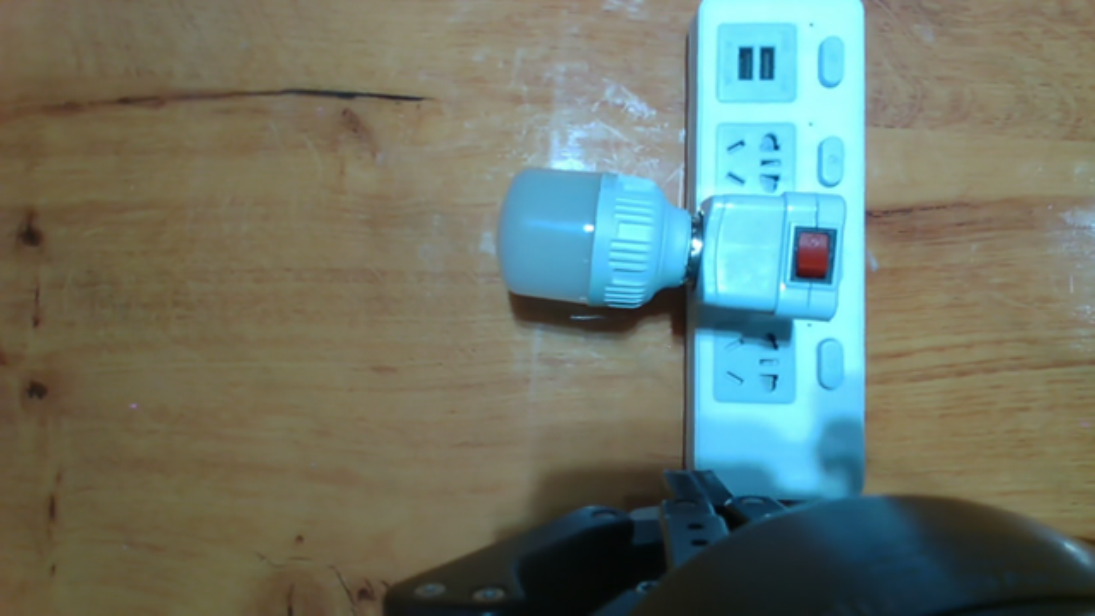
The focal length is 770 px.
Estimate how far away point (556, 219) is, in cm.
27.0
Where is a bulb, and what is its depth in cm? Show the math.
Location: (594, 236)
Opposite edges: (498, 231), (691, 246)
Size in pixels = sqrt((691 - 498)**2 + (246 - 231)**2) = 194 px
Actual size ~ 6.9 cm
Distance = focal length * actual size / size in pixels = 770 * 6.9 / 194 = 27.4 cm
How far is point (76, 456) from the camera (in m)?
0.361
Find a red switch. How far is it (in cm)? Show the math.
Location: (815, 242)
Opposite edges: (813, 231), (813, 279)
Size in pixels = 279 - 231 = 48 px
Actual size ~ 1.6 cm
Distance = focal length * actual size / size in pixels = 770 * 1.6 / 48 = 25.7 cm
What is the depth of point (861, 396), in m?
0.319
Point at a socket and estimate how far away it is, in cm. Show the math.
Location: (758, 159)
Opposite edges: (719, 159), (794, 159)
Size in pixels = 794 - 719 = 75 px
Actual size ~ 3.1 cm
Distance = focal length * actual size / size in pixels = 770 * 3.1 / 75 = 31.8 cm
